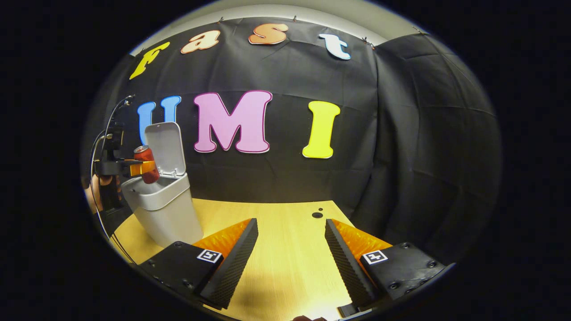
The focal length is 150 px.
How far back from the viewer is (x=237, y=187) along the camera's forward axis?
0.656m

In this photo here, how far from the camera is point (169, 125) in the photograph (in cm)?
30.4

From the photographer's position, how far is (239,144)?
22.26 inches

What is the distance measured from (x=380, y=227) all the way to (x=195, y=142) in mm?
1098

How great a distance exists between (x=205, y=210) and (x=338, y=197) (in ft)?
2.422

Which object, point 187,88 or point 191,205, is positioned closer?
point 191,205

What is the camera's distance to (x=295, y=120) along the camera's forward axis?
0.576 metres

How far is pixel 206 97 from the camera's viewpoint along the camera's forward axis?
0.465m

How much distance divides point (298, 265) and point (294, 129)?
1.920ft

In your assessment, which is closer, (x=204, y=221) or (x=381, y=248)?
(x=381, y=248)

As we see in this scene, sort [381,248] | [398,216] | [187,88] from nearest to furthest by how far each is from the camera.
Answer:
[381,248]
[187,88]
[398,216]

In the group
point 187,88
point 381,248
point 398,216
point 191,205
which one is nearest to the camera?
point 381,248

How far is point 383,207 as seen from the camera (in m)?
0.634

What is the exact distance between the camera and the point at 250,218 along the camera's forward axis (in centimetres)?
59.1

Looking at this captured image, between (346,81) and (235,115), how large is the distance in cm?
57.3

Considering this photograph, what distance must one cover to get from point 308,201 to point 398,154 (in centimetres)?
57.1

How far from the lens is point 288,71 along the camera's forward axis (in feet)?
1.642

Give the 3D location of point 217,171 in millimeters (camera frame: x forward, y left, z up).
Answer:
(601, 323, -35)

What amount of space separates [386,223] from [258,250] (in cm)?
69.2

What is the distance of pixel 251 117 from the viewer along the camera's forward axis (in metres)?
0.534

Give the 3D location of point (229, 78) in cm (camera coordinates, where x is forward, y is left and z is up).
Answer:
(46.2, 24.4, 41.5)

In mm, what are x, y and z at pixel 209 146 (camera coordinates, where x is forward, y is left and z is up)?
(541, 332, 91)

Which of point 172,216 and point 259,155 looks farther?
point 259,155
